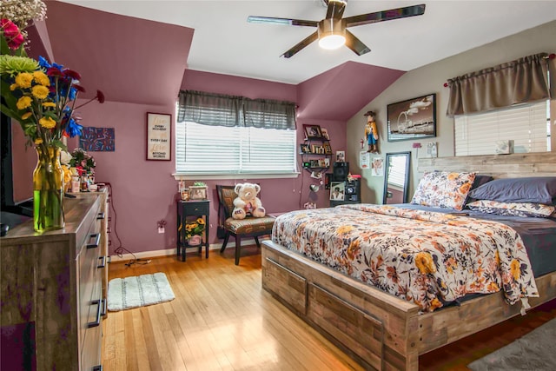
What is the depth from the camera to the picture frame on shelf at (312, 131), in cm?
516.8
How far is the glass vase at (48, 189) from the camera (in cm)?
91.0
